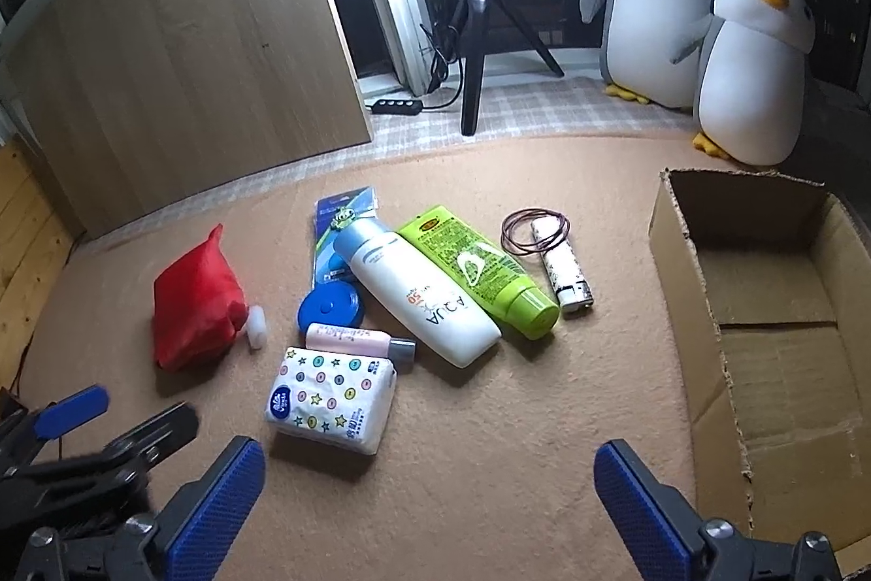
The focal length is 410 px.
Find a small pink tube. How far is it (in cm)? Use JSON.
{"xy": [332, 339], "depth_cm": 25.6}
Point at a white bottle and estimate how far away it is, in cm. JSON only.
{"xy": [423, 298], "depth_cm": 25.7}
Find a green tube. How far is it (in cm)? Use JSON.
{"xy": [492, 277], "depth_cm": 26.7}
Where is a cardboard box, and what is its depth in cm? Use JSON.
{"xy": [743, 280], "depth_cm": 22.9}
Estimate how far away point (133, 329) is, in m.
0.359
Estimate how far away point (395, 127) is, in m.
0.442
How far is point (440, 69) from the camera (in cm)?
43.1
